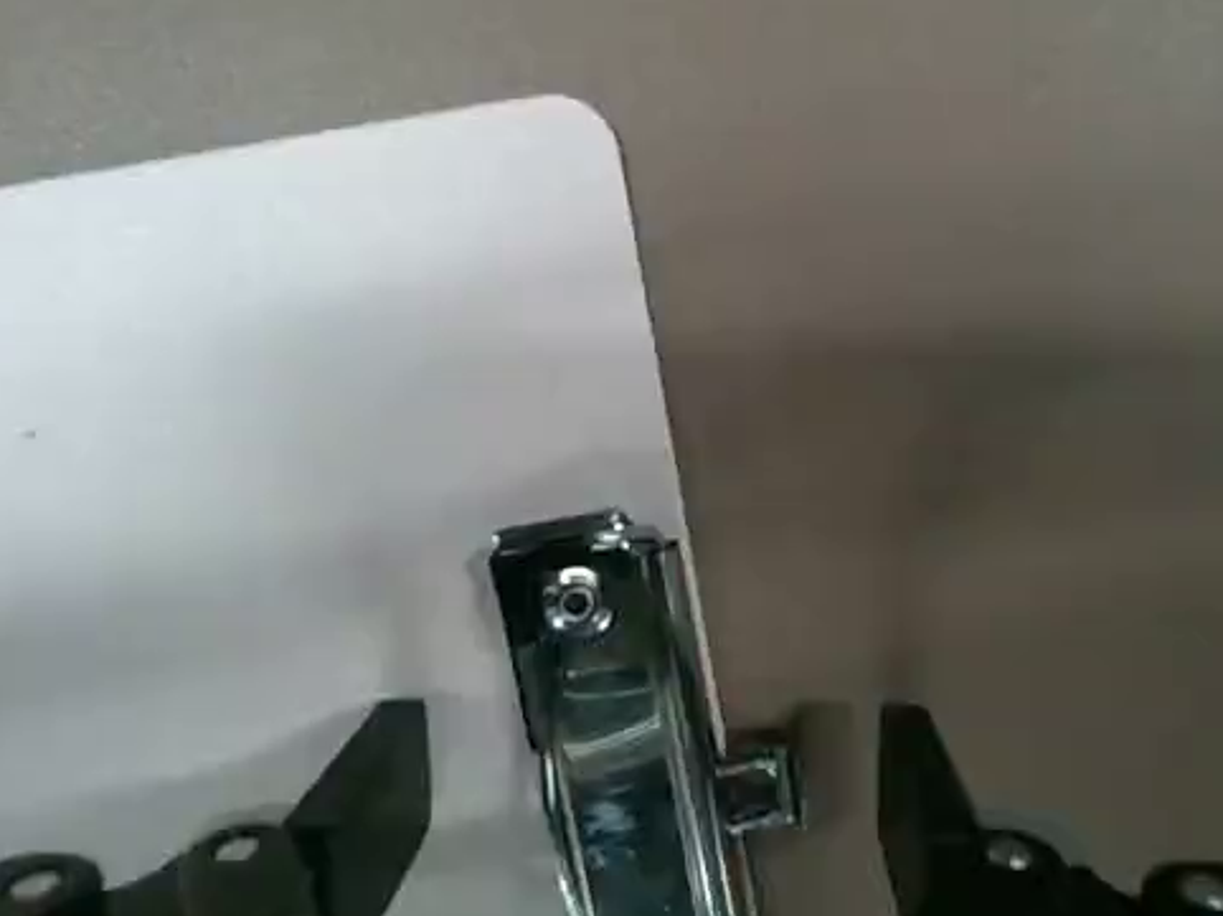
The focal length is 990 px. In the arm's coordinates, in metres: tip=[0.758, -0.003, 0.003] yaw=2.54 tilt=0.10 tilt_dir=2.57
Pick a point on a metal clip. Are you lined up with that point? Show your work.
Metal clip: at (630, 757)
Going straight down, the gripper lands at: (657, 736)
Gap right in the picture ≈ -0.004 m
Gap up in the picture ≈ 0.001 m
Picture right, in the arm's axes = (cos(yaw), sin(yaw)) = (cos(2.54), sin(2.54)) = (-0.824, 0.566)
Picture up, in the arm's axes = (-sin(yaw), cos(yaw)) = (-0.566, -0.824)
Move = gap right * picture right + gap up * picture up = -0.004 * (-0.824, 0.566) + 0.001 * (-0.566, -0.824) = (0.003, -0.003) m
Target = tip + move = (0.758, -0.003) + (0.003, -0.003) = (0.761, -0.006) m
Distance to move = sqrt(0.003^2 + (-0.003)^2) = 0.004 m
Lined up (within 0.02 m)? 0.004 < 0.02, so yes
